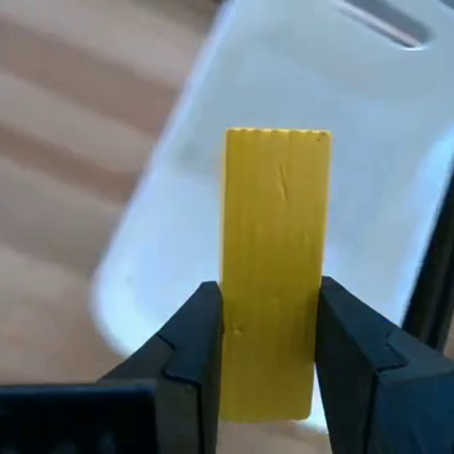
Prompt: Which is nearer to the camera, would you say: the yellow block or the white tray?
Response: the yellow block

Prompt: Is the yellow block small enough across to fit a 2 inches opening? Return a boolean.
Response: true

